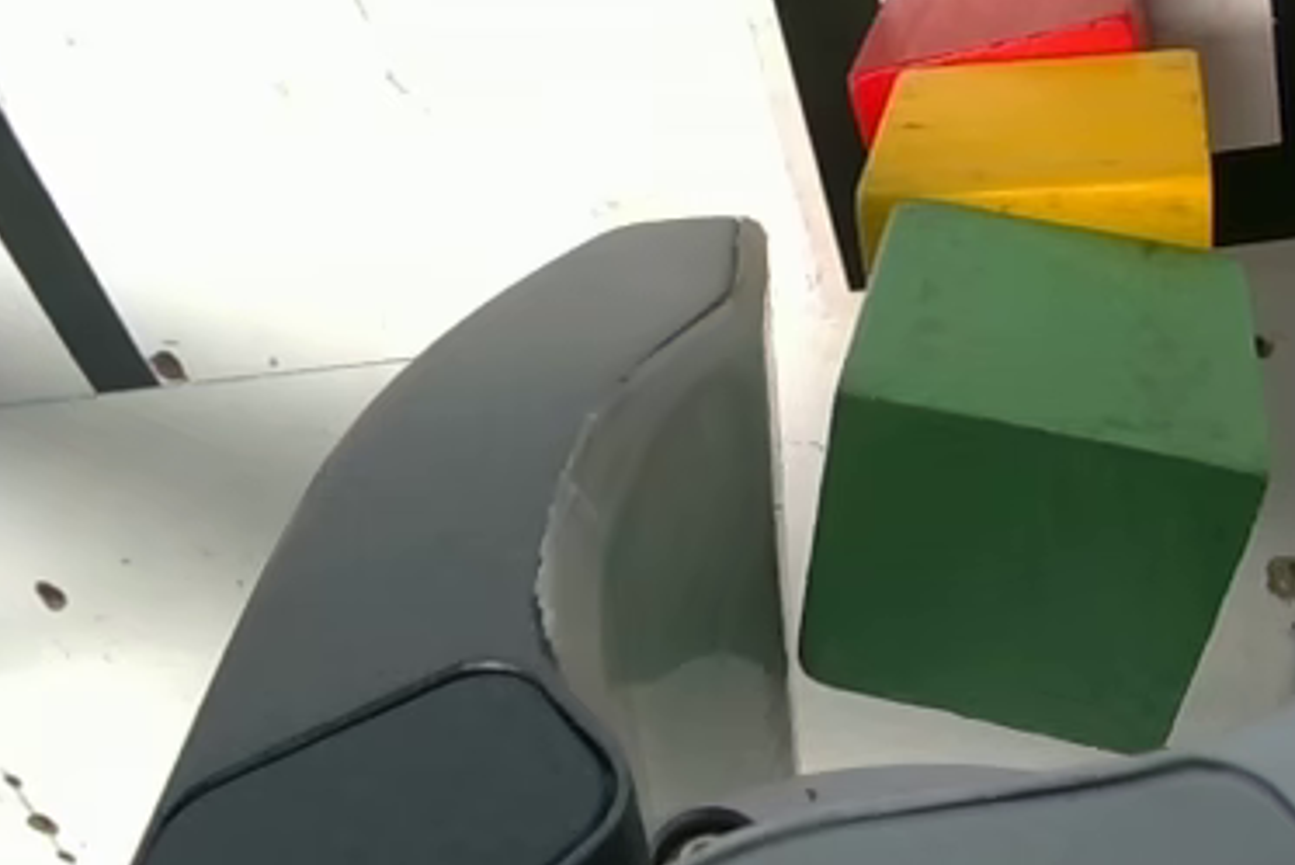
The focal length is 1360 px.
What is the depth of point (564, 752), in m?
0.070
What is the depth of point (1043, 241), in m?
0.150
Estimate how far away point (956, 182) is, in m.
0.159
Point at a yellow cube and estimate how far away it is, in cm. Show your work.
Pixel: (1078, 140)
Endpoints: (870, 161), (1207, 147)
Size in pixels = √((1207 - 870)² + (161 - 147)²) = 337 px
Physical size ≈ 4.0 cm
Depth = focal length · physical size / size in pixels = 1360 · 4.0 / 337 = 16.1 cm
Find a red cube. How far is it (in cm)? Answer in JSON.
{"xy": [1067, 1], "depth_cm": 19.4}
